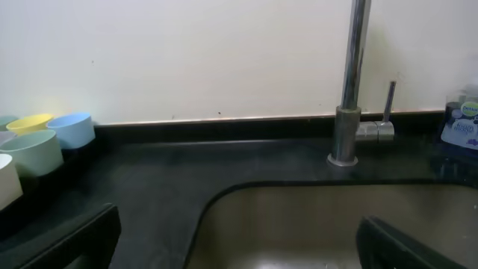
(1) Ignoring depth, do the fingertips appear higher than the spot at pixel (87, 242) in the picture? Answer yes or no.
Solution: Yes.
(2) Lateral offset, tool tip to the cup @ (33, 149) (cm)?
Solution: 32.4 cm left.
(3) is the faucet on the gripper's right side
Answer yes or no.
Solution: Yes.
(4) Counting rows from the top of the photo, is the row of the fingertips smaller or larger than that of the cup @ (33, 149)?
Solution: Larger.
